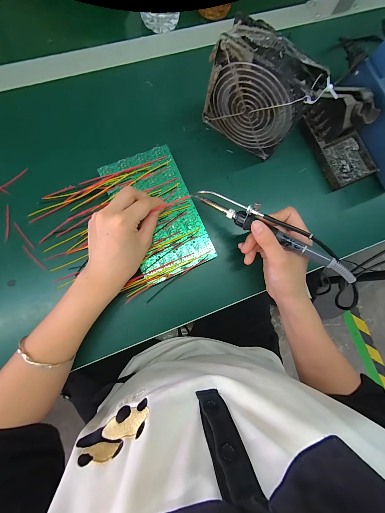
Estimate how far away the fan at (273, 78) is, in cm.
28.9
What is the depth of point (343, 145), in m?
0.299
